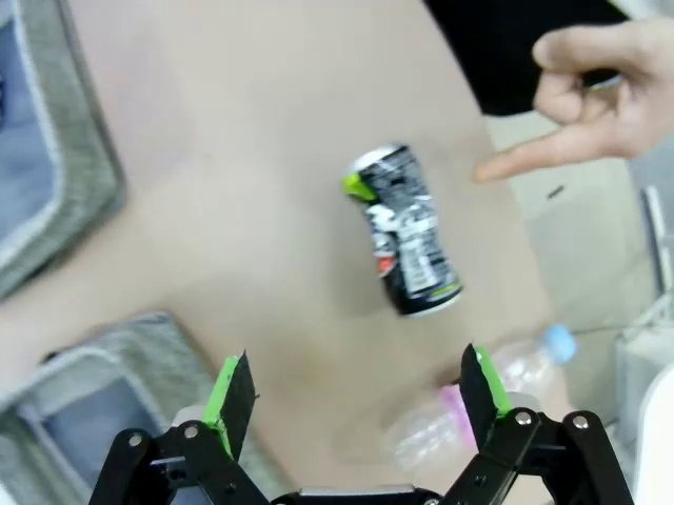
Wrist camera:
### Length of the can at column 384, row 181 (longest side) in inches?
About 4.2 inches

